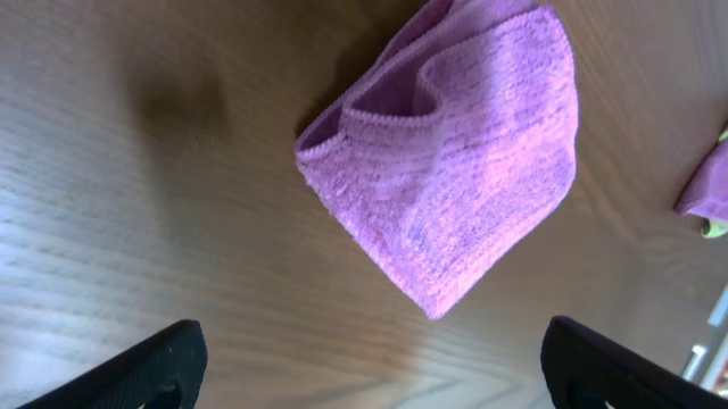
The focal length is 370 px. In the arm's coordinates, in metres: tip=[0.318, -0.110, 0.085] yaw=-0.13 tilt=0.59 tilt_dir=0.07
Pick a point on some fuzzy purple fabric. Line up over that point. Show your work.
Fuzzy purple fabric: pixel (436, 159)
Where the gripper would land: (253, 218)
Error right in the picture ≈ 0.066 m
Error up in the picture ≈ 0.030 m
Picture right, in the arm's axes = (cos(yaw), sin(yaw)) = (cos(-0.13), sin(-0.13)) = (0.992, -0.130)
Picture up, in the arm's axes = (-sin(yaw), cos(yaw)) = (0.130, 0.992)
Move = error right × picture right + error up × picture up = 0.066 × (0.992, -0.130) + 0.030 × (0.130, 0.992) = (0.069, 0.021) m
Goal = tip + move = (0.318, -0.110) + (0.069, 0.021) = (0.387, -0.089) m
Distance to move = √(0.069² + 0.021²) = 0.072 m
Already lined up (within 0.02 m)? 0.072 ≥ 0.02, so no
